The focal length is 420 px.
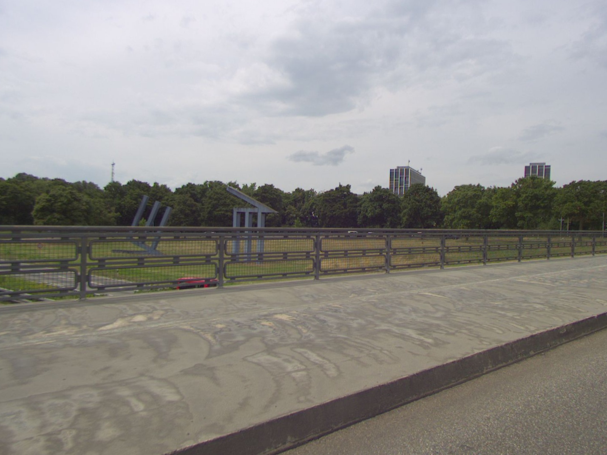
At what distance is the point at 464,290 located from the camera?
26.2ft

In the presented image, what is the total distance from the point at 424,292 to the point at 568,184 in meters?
83.1

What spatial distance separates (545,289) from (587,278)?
105 inches

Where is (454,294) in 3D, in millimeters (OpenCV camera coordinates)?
(2745, 1145, 7440)

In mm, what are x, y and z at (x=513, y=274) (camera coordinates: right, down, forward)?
(5325, 1132, 10433)

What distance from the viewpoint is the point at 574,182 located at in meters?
75.2

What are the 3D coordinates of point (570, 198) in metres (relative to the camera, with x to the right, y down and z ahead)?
(48.48, -4.96, 74.68)

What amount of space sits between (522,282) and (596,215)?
7646 cm

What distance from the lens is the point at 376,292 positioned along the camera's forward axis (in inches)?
290

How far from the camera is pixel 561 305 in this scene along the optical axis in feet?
22.1

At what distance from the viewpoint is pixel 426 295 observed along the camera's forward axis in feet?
24.2

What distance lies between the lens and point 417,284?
8.49 metres

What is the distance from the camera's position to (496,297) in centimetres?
733

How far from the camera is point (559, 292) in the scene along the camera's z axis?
313 inches

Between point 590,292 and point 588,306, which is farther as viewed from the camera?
point 590,292

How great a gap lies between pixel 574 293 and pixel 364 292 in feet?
13.7

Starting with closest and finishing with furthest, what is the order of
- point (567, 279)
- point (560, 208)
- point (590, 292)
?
1. point (590, 292)
2. point (567, 279)
3. point (560, 208)

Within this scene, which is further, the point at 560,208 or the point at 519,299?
the point at 560,208

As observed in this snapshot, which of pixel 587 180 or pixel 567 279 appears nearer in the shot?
pixel 567 279

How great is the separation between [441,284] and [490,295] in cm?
113

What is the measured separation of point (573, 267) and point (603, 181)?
74.6 m

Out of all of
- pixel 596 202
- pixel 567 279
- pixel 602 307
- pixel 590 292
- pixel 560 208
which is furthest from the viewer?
pixel 560 208

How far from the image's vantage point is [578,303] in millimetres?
6961
